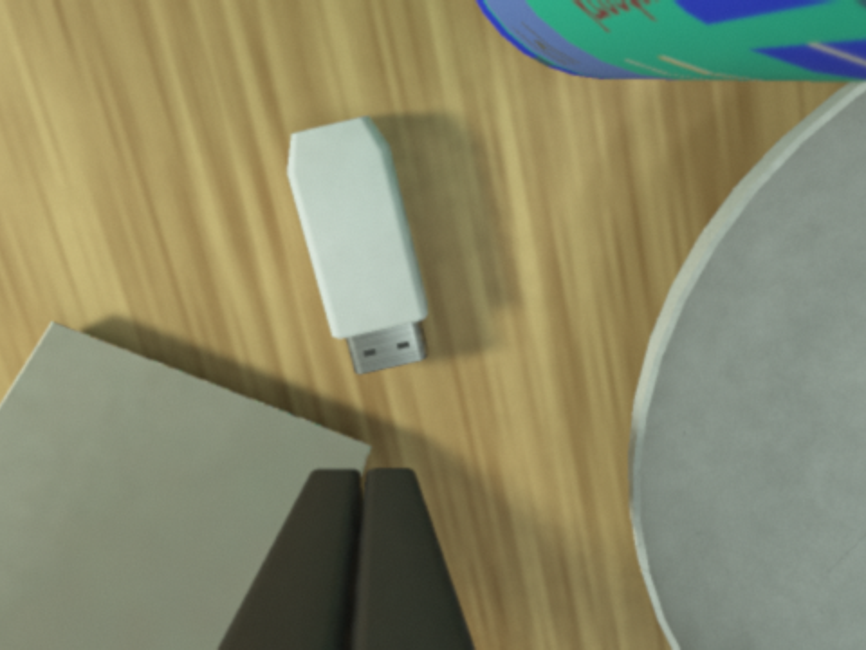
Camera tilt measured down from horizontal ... 74 degrees
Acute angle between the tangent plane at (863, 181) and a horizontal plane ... 31 degrees
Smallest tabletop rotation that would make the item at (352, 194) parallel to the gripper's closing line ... 78 degrees
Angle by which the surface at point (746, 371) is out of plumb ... 64 degrees
